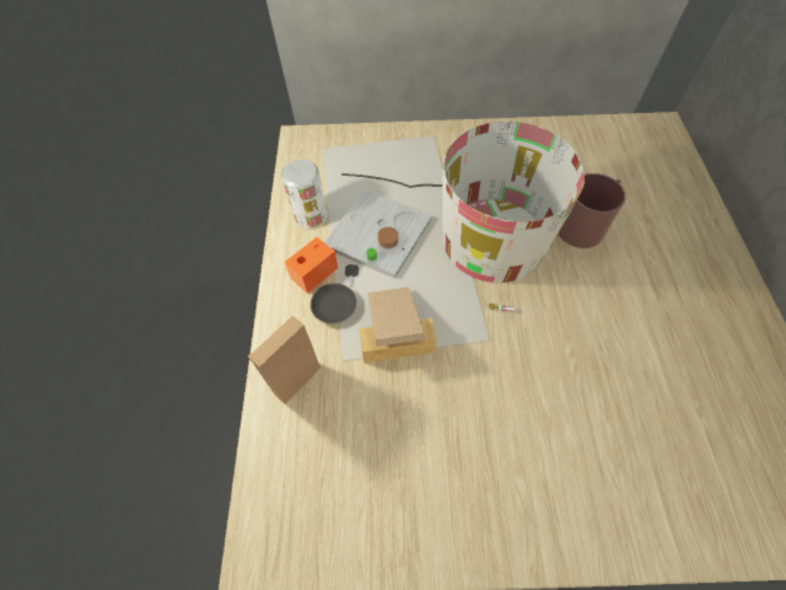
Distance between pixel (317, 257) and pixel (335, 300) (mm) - 81 mm
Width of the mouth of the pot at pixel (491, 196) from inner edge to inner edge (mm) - 214 mm
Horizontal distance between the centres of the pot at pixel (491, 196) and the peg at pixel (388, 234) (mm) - 199 mm
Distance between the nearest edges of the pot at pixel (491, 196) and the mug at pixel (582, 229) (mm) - 20 mm
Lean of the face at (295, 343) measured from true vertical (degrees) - 1°
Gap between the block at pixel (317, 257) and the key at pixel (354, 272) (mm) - 13 mm
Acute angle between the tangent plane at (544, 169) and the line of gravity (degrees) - 4°
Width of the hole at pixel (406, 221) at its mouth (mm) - 51 mm
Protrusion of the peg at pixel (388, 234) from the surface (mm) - 16 mm
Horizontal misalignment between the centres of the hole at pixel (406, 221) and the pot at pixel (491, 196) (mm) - 168 mm
